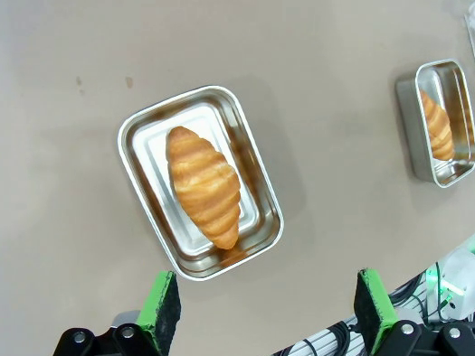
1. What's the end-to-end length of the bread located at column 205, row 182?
Looks like 12.4 centimetres.
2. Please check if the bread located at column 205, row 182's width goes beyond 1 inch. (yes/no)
yes
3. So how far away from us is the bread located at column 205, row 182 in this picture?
Estimated at 32.8 centimetres.
